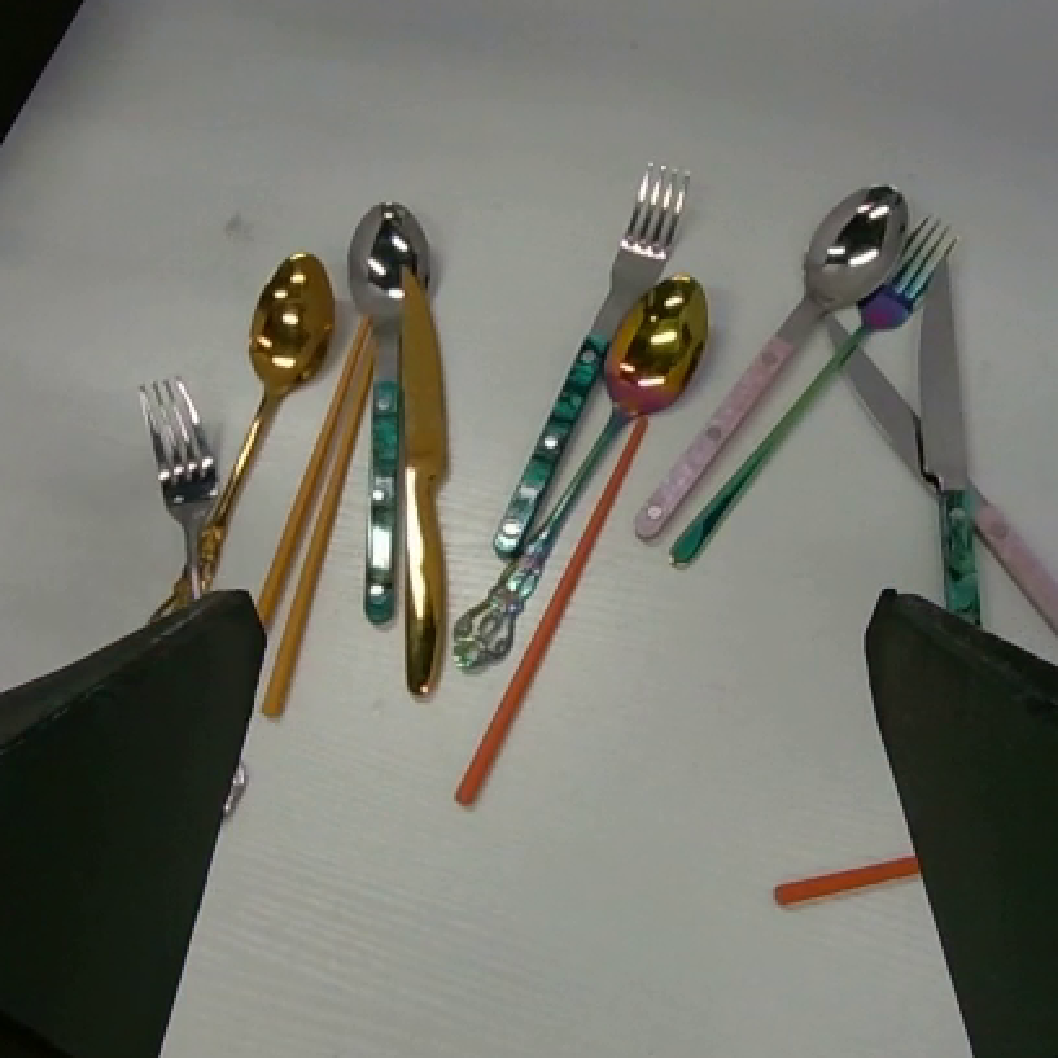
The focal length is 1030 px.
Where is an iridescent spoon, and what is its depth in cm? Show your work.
Location: (659, 343)
Opposite edges: (483, 665), (694, 281)
Span in the image = √((694 − 483)² + (665 − 281)²) = 438 px
Actual span ≈ 19.4 cm
Depth = focal length × actual span / span in the image = 1030 × 19.4 / 438 = 45.6 cm
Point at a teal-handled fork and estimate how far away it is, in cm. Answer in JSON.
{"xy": [885, 312], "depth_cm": 48.1}
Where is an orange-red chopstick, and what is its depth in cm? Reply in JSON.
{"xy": [493, 740], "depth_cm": 41.6}
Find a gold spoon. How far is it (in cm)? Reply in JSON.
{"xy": [291, 325], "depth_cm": 48.3}
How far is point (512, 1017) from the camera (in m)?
0.375
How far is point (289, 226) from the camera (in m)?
0.540
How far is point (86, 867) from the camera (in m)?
0.097
